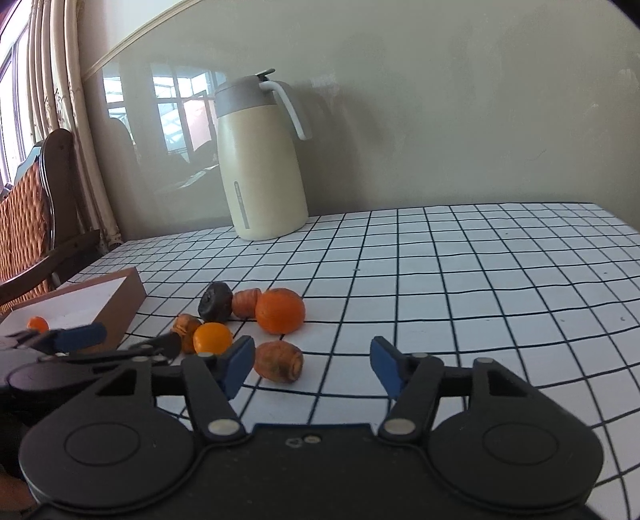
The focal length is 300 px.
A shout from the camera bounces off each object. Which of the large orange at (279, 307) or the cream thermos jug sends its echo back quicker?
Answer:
the large orange
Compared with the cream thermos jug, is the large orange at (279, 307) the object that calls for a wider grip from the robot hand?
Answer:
no
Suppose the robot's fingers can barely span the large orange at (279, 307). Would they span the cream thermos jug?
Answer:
no
